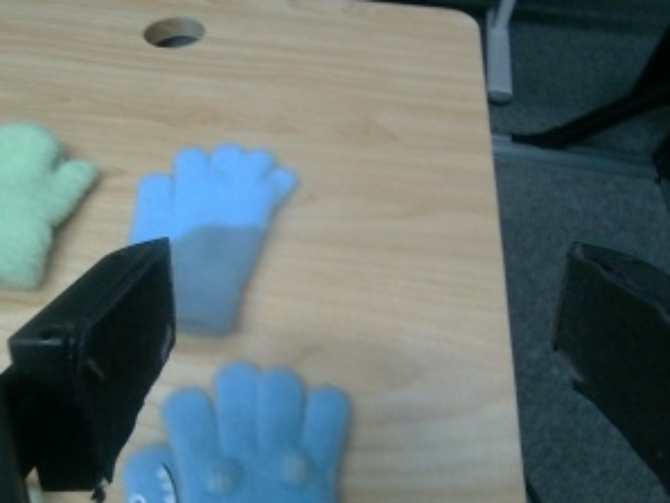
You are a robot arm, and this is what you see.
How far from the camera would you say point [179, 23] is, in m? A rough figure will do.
~0.40 meters
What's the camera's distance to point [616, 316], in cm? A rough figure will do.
~8 centimeters
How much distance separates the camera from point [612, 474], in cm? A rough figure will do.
~78 centimeters
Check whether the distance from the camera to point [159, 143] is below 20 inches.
yes
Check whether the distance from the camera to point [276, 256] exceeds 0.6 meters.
no
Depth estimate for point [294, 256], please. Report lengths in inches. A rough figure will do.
~10 inches
